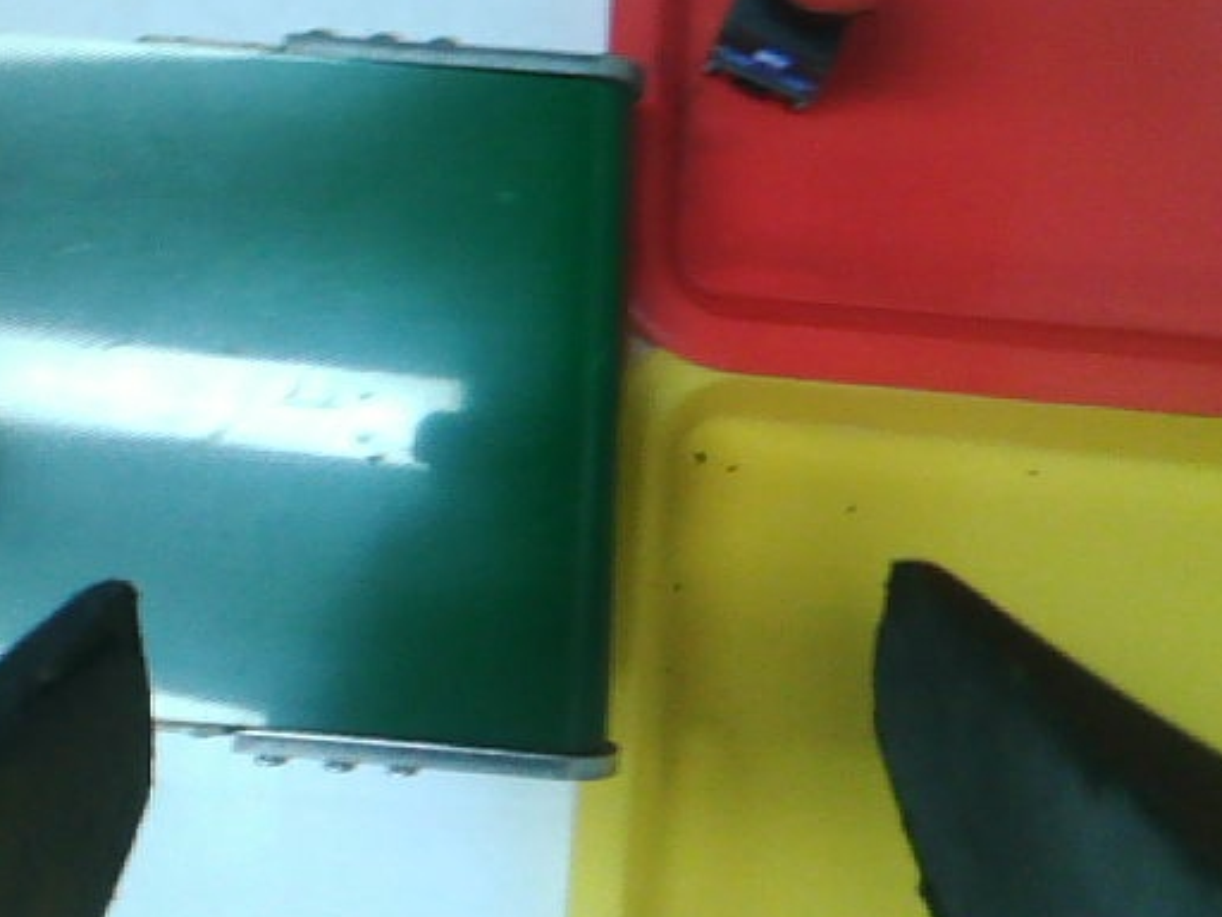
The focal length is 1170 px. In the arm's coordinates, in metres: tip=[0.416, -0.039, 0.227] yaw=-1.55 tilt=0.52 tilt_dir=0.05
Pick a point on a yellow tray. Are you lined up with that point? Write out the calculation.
Yellow tray: pixel (1115, 526)
Spot straight below the gripper: (545, 594)
Gap right in the picture ~ 0.155 m
Gap up in the picture ~ 0.013 m
Picture right, in the arm's axes = (cos(yaw), sin(yaw)) = (cos(-1.55), sin(-1.55)) = (0.021, -1.000)
Picture up, in the arm's axes = (-sin(yaw), cos(yaw)) = (1.000, 0.021)
Move = gap right * picture right + gap up * picture up = 0.155 * (0.021, -1.000) + 0.013 * (1.000, 0.021) = (0.016, -0.155) m
New position = tip + move = (0.416, -0.039) + (0.016, -0.155) = (0.432, -0.194) m
Length of the move = sqrt(0.016**2 + (-0.155)**2) = 0.156 m
Lined up (within 0.02 m)? 0.156 >= 0.02, so no
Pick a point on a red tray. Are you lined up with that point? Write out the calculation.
Red tray: pixel (1020, 204)
Spot straight below the gripper: (545, 594)
Gap right in the picture ~ 0.135 m
Gap up in the picture ~ 0.101 m
Picture right, in the arm's axes = (cos(yaw), sin(yaw)) = (cos(-1.55), sin(-1.55)) = (0.021, -1.000)
Picture up, in the arm's axes = (-sin(yaw), cos(yaw)) = (1.000, 0.021)
Move = gap right * picture right + gap up * picture up = 0.135 * (0.021, -1.000) + 0.101 * (1.000, 0.021) = (0.104, -0.133) m
New position = tip + move = (0.416, -0.039) + (0.104, -0.133) = (0.520, -0.172) m
Length of the move = sqrt(0.104**2 + (-0.133)**2) = 0.169 m
Lined up (within 0.02 m)? 0.169 >= 0.02, so no
